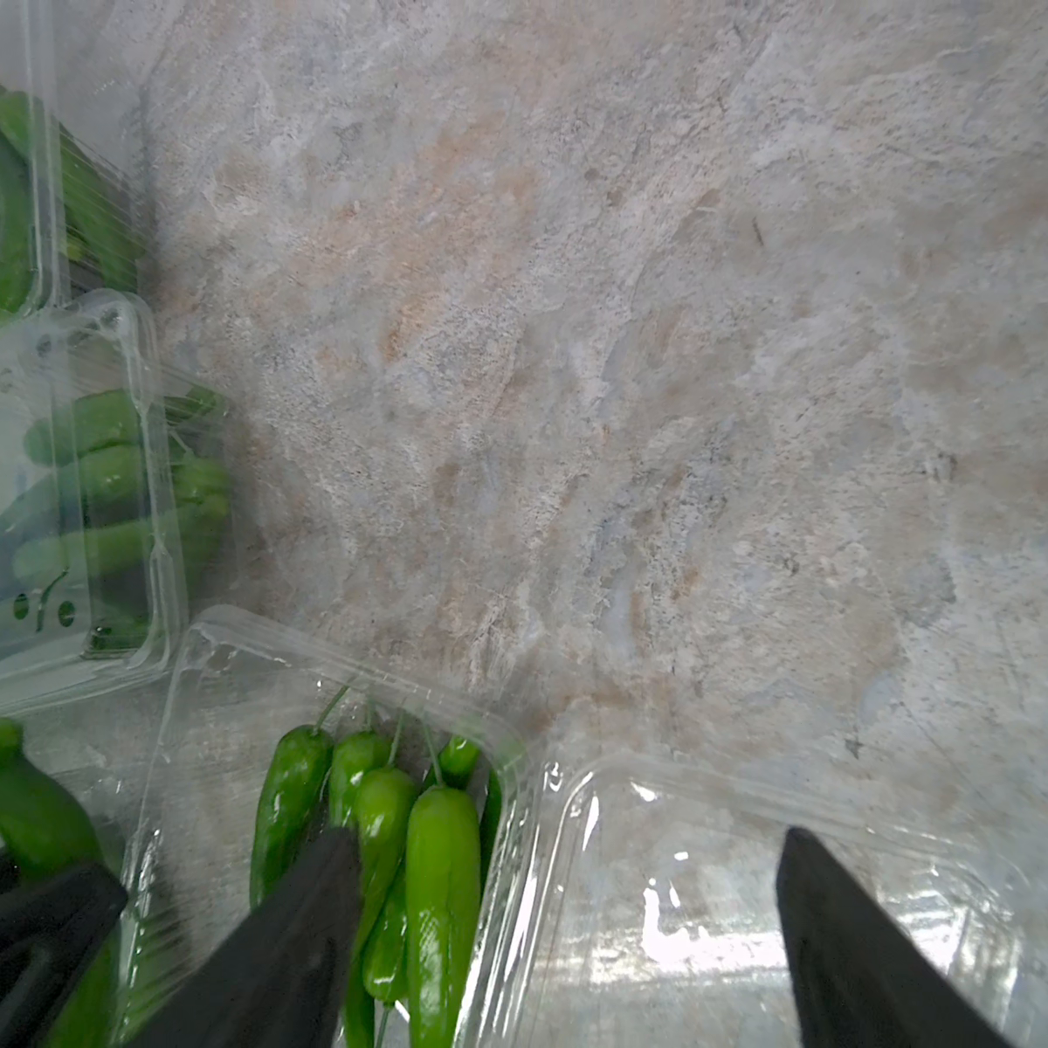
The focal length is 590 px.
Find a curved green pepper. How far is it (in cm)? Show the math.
Location: (443, 838)
Opposite edges: (407, 918), (478, 916)
Size in the image = sqrt((478 - 407)^2 + (918 - 916)^2) = 71 px
Physical size: about 2.2 cm
Depth = focal length * physical size / size in the image = 590 * 2.2 / 71 = 18.3 cm
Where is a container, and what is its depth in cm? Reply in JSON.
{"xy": [629, 941], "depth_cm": 19.9}
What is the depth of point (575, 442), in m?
0.22
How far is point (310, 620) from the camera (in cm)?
24.9
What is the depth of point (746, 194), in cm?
20.3
